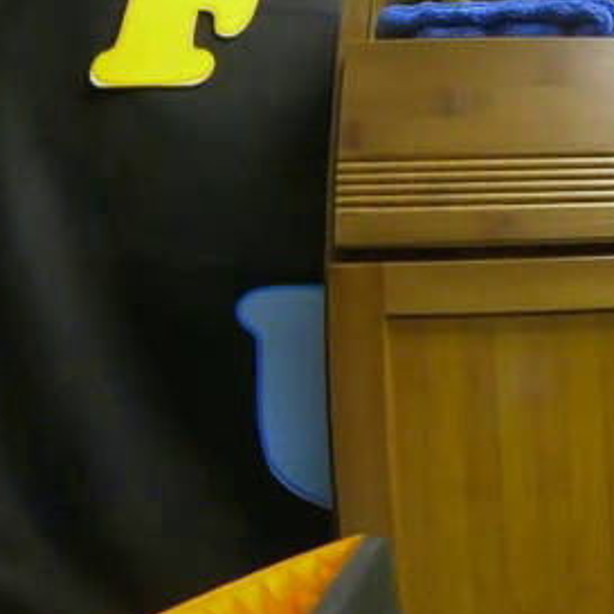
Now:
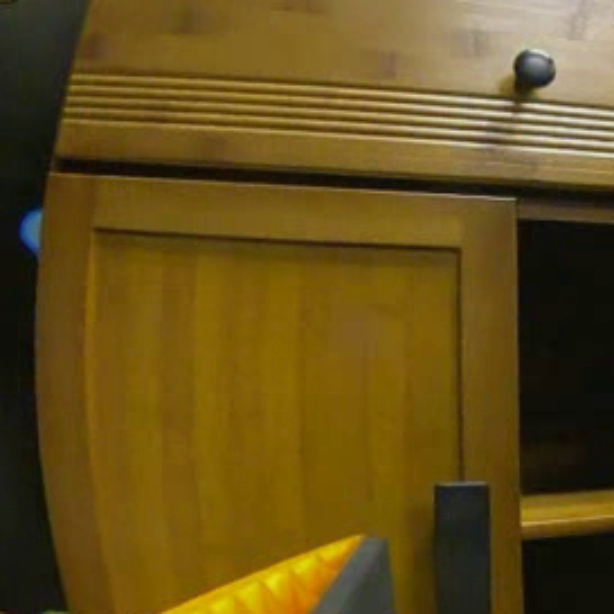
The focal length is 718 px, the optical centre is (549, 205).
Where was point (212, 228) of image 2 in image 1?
[507, 305]
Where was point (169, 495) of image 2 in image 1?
[475, 566]
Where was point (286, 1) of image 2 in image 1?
[540, 75]
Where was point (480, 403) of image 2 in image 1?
out of view
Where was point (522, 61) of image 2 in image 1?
out of view
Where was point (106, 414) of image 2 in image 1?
[409, 494]
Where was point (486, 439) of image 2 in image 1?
out of view
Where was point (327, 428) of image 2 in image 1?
out of view
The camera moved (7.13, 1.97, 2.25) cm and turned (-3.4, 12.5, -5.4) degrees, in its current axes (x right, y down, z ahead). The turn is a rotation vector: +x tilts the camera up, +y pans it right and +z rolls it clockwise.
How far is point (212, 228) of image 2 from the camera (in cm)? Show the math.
Same point in image 1: (507, 305)
Lens distortion: too large to triangulate
Depth by eye ~ 37.0 cm
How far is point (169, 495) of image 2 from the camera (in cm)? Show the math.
Same point in image 1: (475, 566)
Lens distortion: too large to triangulate
Depth by eye ~ 33.5 cm
